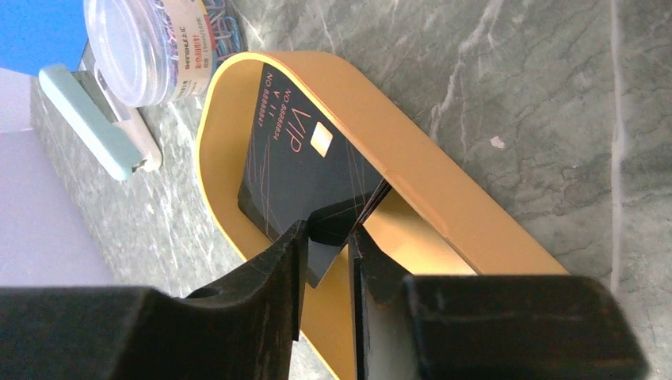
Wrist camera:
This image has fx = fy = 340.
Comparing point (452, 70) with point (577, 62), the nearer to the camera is point (577, 62).
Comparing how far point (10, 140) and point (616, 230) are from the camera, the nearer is point (616, 230).
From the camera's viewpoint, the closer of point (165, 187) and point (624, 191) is point (624, 191).
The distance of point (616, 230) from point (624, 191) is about 0.5in.
